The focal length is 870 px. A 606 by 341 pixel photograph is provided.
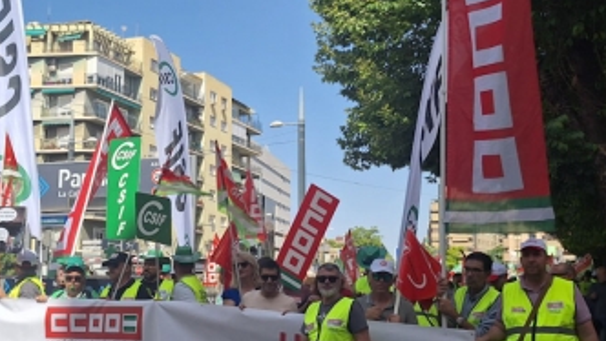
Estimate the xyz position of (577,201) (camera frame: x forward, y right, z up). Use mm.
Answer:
(13829, 4290, -493)

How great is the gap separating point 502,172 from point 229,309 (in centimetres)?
234

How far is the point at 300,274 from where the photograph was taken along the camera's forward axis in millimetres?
8950

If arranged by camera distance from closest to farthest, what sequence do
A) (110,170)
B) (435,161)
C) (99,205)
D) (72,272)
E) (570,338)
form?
(570,338) → (72,272) → (110,170) → (435,161) → (99,205)

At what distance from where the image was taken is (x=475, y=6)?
23.7 ft

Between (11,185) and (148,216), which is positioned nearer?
(148,216)

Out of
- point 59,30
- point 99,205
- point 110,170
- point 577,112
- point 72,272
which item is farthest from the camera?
point 59,30

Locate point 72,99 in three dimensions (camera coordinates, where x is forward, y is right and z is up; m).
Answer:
(72.32, -19.41, 5.98)

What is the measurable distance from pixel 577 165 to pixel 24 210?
8.03m

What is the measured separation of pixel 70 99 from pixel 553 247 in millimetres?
41999

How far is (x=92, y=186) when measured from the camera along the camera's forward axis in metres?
11.4

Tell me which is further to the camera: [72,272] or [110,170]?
[110,170]

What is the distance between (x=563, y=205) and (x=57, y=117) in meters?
63.3

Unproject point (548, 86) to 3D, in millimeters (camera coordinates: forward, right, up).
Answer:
(11791, 3254, 1109)

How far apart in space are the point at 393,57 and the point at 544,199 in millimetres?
8491

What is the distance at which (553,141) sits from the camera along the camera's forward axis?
36.9 feet

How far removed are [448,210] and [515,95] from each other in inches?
40.5

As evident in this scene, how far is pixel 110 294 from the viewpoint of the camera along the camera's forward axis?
31.6ft

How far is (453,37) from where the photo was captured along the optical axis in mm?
7355

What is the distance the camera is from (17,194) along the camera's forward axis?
10687mm

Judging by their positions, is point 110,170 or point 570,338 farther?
point 110,170

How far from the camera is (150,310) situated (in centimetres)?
692

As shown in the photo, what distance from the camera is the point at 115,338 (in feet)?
22.8
